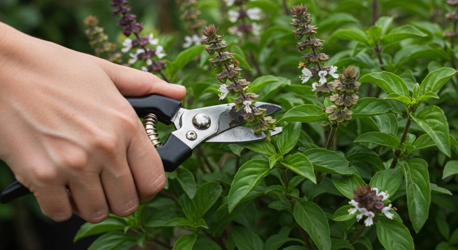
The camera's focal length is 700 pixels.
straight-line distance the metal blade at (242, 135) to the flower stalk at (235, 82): 42 mm.
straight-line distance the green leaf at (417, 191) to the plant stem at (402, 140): 44 mm.
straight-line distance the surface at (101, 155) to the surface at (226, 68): 110 mm.
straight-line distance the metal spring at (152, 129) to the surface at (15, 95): 100 mm.
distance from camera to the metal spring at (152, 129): 502 mm.
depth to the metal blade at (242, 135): 514 mm.
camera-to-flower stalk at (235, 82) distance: 496 mm.
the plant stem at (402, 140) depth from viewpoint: 510 mm.
